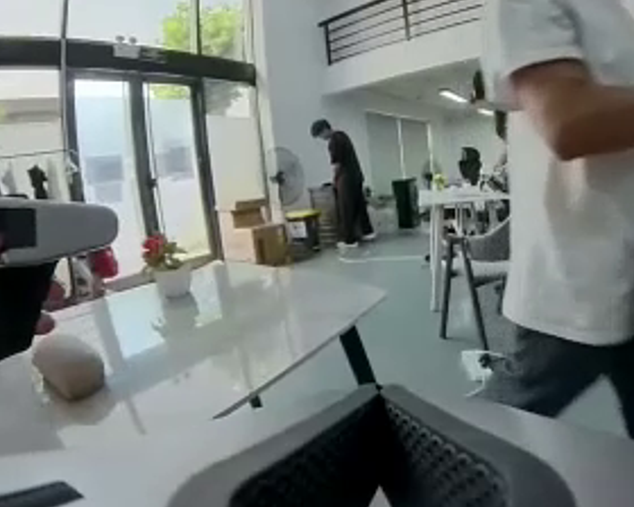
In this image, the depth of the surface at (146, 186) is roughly 3.70 m.
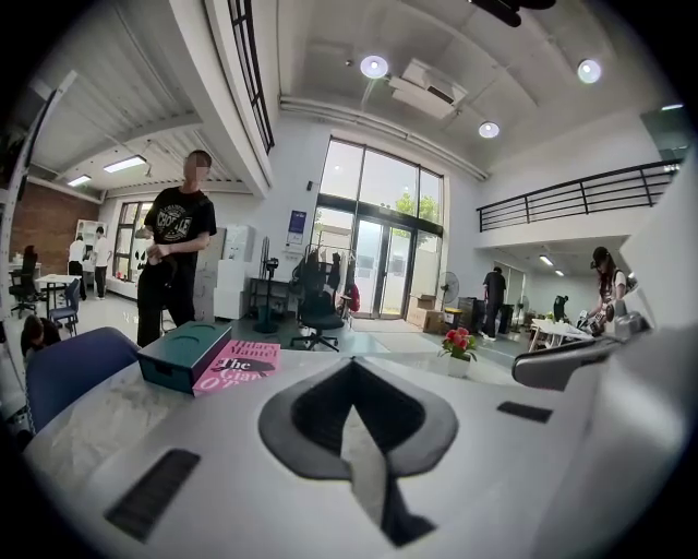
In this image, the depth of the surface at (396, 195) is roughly 3.73 m.
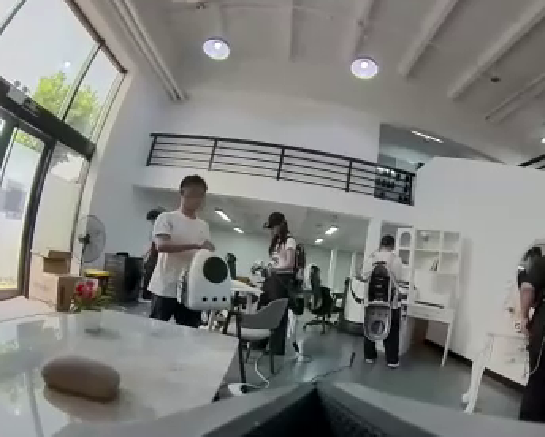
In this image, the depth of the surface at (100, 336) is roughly 0.60 m.
